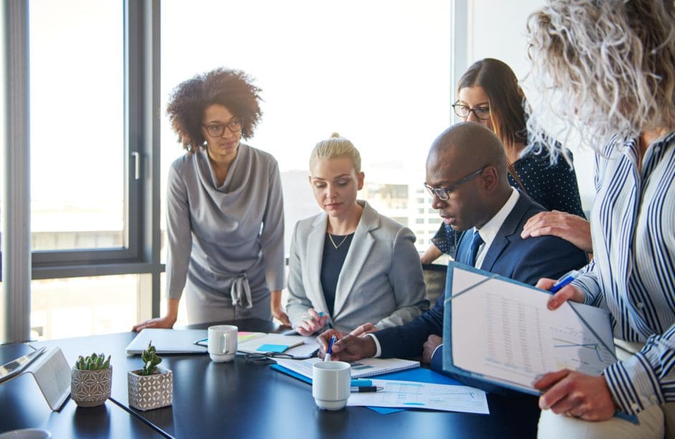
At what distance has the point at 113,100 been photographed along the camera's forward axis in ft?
11.5

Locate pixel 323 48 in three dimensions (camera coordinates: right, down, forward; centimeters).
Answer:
(-9, -115, 411)

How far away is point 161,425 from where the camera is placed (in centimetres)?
127

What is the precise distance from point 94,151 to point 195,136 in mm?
966

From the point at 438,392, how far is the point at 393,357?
1.13 ft

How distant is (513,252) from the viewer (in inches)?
71.5

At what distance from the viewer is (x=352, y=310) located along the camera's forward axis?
238 cm

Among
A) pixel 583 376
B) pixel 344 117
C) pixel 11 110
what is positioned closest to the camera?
pixel 583 376

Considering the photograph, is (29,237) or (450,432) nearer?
(450,432)

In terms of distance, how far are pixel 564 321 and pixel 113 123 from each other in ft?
9.79

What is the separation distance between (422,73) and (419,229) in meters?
1.18

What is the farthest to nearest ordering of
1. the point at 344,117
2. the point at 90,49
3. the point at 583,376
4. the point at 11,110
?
the point at 344,117 → the point at 90,49 → the point at 11,110 → the point at 583,376

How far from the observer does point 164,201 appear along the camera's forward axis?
354cm

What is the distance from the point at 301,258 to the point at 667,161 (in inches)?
65.1

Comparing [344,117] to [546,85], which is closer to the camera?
[546,85]

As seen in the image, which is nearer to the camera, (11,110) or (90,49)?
(11,110)

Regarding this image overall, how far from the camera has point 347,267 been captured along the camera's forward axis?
2432mm

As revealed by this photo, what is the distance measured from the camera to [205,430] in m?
1.23

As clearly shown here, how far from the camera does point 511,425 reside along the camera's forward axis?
1.25 m

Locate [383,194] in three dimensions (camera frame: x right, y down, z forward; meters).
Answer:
(0.34, -0.18, 4.50)

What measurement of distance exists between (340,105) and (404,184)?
0.81m

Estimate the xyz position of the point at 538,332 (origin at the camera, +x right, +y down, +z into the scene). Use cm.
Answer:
(38, 21, 115)

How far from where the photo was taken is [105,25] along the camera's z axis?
3457mm
